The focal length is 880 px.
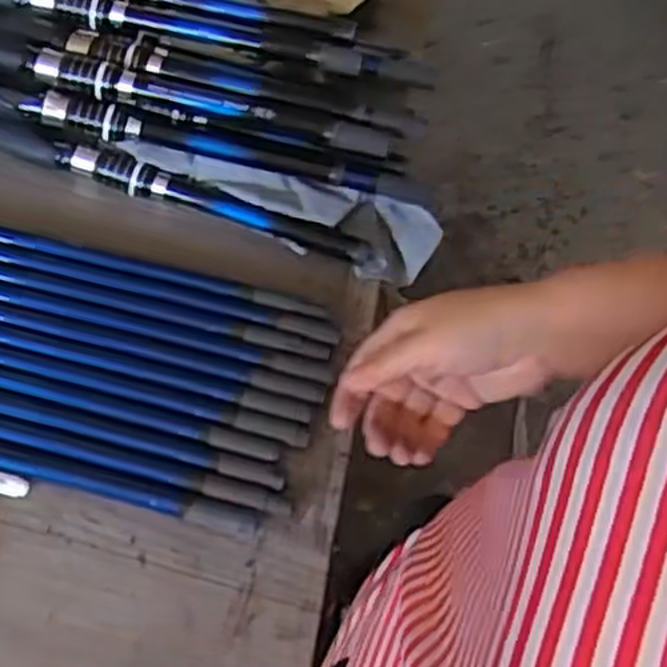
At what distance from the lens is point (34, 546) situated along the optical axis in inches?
20.79

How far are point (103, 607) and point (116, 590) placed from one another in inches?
0.47

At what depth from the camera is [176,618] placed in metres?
0.530

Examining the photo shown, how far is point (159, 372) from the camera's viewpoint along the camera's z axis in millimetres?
584

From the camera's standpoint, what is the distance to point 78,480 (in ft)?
1.780

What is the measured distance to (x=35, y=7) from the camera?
638mm

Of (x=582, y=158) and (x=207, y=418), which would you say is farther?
(x=582, y=158)

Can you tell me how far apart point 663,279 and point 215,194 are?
320 mm

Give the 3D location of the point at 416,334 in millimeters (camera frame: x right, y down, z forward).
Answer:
(44, -1, 499)

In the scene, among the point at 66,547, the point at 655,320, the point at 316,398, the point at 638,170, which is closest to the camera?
the point at 655,320

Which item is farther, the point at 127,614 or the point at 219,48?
the point at 219,48

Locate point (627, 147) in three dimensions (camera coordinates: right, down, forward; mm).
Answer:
(622, -404, 1937)

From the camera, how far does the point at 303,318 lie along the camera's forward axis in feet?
2.035

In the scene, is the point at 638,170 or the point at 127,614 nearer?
the point at 127,614

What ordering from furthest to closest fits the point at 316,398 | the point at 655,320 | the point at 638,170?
the point at 638,170 > the point at 316,398 > the point at 655,320

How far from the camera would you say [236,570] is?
0.548m

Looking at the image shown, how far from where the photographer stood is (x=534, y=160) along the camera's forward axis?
1883 mm

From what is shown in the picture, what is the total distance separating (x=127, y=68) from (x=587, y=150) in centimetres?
149.1

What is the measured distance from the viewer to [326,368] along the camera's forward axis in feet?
1.988

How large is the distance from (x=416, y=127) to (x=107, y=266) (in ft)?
0.791

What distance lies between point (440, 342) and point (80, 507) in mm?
241

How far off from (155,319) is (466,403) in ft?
0.700

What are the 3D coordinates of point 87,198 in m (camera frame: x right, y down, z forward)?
(-0.189, -0.103, 0.653)
